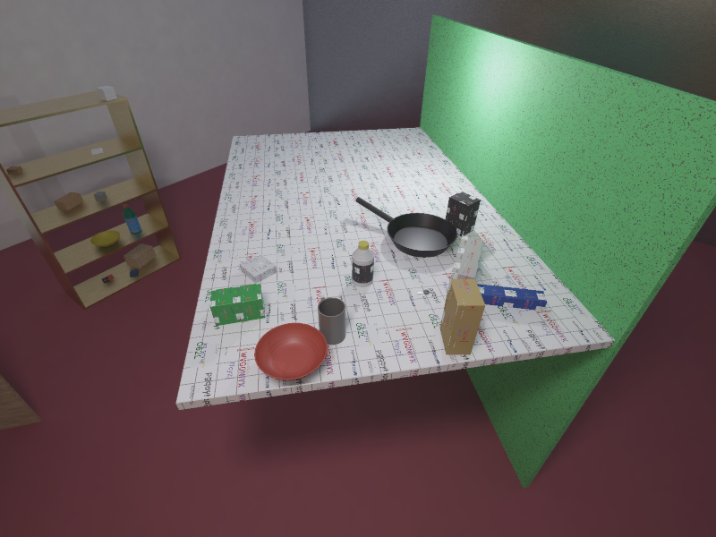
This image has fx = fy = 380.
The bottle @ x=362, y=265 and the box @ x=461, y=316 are 1.1 ft apart.
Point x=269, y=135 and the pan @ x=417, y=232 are 4.0 ft apart.
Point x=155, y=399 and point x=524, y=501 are 5.5 ft apart.
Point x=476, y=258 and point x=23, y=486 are 6.3 ft apart.
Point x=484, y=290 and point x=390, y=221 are 1.4 ft apart.
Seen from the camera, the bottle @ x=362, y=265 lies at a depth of 3.6 ft.
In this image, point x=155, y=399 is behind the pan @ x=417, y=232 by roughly 1.4 ft.
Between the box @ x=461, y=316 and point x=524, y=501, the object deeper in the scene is point x=524, y=501.
